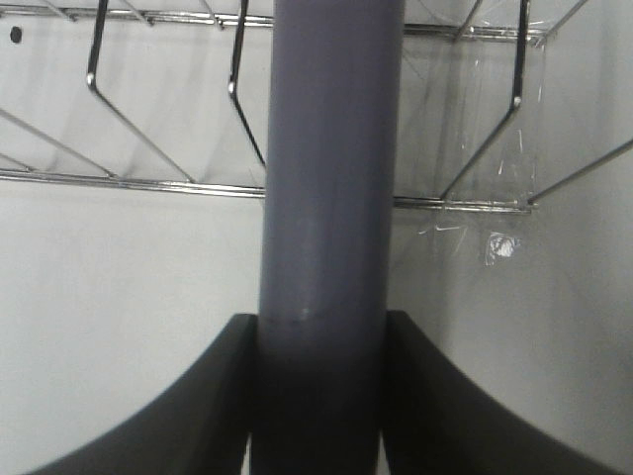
Relative to the camera, point (131, 338) sits at a depth of 219 millimeters.
Point (624, 427) sits 204 millimeters from the camera.
In this photo, of point (282, 248) and point (242, 196), the one closer to the camera is point (282, 248).
For point (520, 372) versus point (332, 46), the deeper object is point (520, 372).
In camera coordinates, point (58, 105) has a depth of 232 millimeters.
distance from point (282, 248) to point (58, 105) is roughly 185 millimeters
